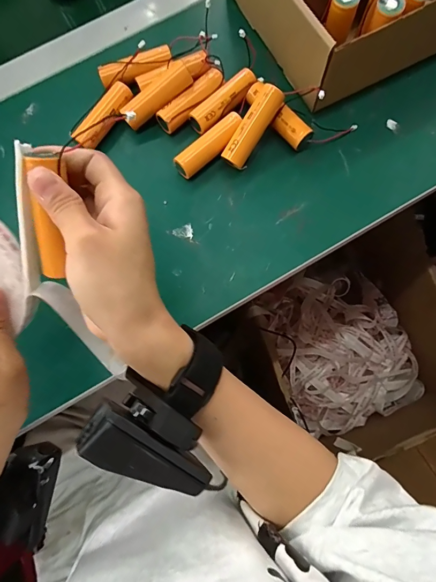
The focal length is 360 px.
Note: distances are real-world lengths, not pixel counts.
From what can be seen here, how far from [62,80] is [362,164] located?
30.9 centimetres

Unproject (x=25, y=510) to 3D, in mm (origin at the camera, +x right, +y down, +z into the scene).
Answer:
(-132, 151, 246)

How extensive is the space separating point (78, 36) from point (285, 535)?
0.488 meters

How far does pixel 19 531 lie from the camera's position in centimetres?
25.0

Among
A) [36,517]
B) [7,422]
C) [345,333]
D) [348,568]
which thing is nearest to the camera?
[348,568]

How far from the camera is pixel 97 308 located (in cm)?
18.1

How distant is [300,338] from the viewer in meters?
0.812

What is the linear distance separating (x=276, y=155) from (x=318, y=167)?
0.041m

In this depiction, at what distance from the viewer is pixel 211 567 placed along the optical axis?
206 mm

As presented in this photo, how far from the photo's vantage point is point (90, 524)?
0.358 meters

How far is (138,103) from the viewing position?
1.089ft

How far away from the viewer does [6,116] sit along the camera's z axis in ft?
1.172

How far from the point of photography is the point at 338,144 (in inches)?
13.21

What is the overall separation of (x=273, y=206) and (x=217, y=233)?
2.23 inches

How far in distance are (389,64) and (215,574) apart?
42.8cm

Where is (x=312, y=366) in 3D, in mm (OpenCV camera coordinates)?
(214, 172, 819)

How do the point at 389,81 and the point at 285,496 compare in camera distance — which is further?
the point at 389,81

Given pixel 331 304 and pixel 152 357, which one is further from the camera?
pixel 331 304

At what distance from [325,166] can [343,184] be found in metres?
0.024

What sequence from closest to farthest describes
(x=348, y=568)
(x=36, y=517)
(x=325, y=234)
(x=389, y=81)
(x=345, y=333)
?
(x=348, y=568)
(x=36, y=517)
(x=325, y=234)
(x=389, y=81)
(x=345, y=333)

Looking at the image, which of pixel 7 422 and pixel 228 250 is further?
pixel 228 250

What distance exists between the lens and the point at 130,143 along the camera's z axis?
348mm

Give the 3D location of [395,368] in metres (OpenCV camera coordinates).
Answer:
(0.416, 0.183, 0.844)
